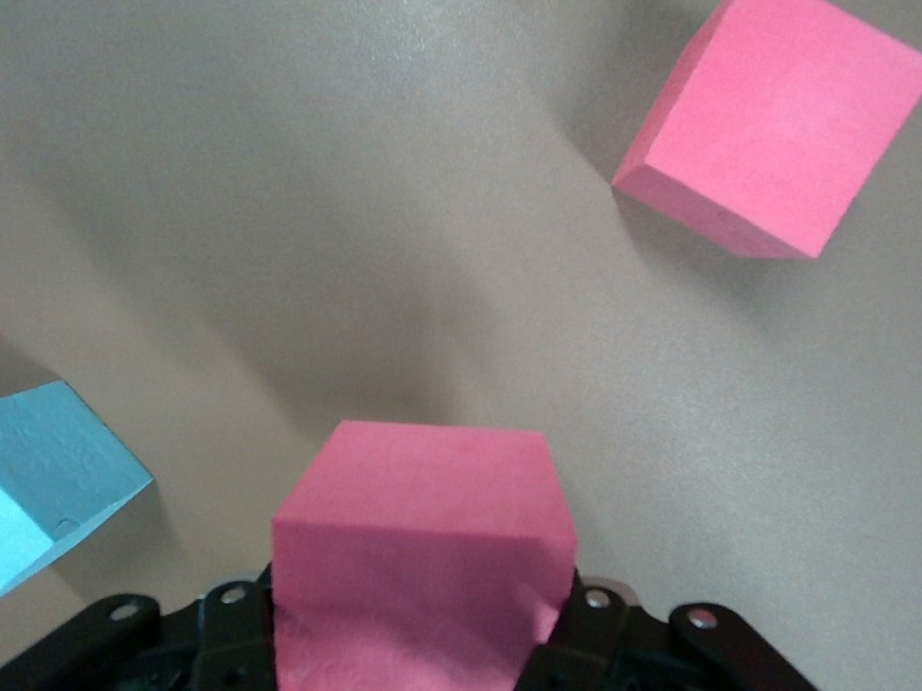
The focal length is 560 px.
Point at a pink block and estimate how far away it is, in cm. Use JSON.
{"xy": [424, 540], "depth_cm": 10.8}
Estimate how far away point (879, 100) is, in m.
0.154
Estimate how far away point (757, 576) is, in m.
0.246
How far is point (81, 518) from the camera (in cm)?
21.7
